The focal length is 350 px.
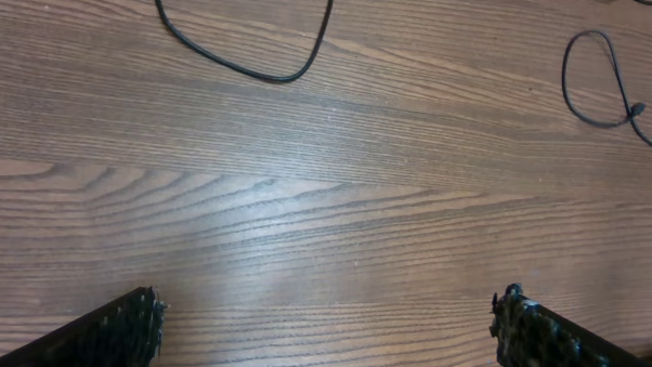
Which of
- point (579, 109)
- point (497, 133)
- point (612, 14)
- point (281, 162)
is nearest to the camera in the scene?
point (281, 162)

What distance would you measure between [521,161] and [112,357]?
47.5cm

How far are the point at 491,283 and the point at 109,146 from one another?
417mm

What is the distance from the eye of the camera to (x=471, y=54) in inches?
17.58

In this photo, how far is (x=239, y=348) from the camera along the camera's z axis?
31.3cm

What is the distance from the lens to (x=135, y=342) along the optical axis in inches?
3.39

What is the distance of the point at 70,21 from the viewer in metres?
0.314

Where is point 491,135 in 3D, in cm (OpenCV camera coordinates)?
(20.7, -6.0, 43.4)

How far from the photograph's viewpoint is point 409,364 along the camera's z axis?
1.171ft

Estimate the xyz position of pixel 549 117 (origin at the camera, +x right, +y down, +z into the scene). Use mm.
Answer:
(305, -90, 470)

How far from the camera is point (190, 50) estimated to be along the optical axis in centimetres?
34.2

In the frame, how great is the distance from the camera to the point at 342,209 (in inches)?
14.27

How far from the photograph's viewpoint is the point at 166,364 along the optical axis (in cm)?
29.5

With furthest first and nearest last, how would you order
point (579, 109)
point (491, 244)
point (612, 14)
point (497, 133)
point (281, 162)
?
1. point (612, 14)
2. point (579, 109)
3. point (497, 133)
4. point (491, 244)
5. point (281, 162)

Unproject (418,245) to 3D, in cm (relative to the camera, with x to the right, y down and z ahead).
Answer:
(10.1, 6.7, 38.1)

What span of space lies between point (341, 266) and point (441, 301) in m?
0.121

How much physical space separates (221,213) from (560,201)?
422 millimetres

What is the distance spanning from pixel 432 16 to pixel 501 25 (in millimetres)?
111

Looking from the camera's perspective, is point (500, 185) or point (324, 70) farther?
point (500, 185)

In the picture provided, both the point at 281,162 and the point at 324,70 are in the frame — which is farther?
the point at 324,70

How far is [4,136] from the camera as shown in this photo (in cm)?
28.7

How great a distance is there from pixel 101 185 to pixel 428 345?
1.148 ft

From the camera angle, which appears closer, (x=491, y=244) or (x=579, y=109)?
(x=491, y=244)
